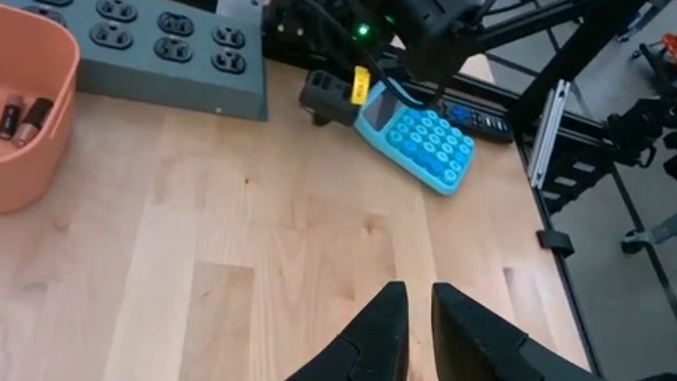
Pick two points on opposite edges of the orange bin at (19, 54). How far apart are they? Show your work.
Actual span ~ 14.7 cm
Edges: (18, 10), (18, 207)
Span in pixels = 207 - 10 = 197 px
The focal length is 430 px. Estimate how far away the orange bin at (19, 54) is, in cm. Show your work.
Distance from the camera = focal length * actual span / span in pixels = 430 * 14.7 / 197 = 32.1 cm
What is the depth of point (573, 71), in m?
0.594
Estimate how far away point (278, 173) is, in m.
0.444
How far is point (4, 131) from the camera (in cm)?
33.7
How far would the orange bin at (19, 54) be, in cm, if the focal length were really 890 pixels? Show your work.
Distance from the camera = focal length * actual span / span in pixels = 890 * 14.7 / 197 = 66.4 cm
